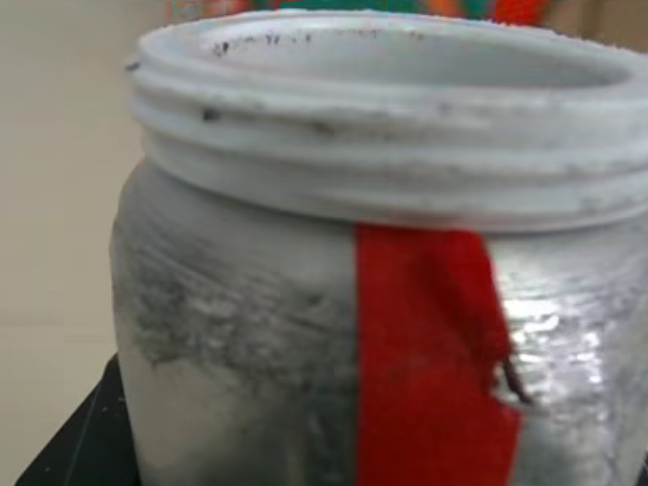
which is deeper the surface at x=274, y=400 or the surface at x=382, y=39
the surface at x=382, y=39

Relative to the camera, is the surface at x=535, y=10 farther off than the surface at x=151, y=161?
yes

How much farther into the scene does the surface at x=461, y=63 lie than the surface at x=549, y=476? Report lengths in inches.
0.9 inches

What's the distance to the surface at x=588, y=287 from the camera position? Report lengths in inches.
2.3 inches

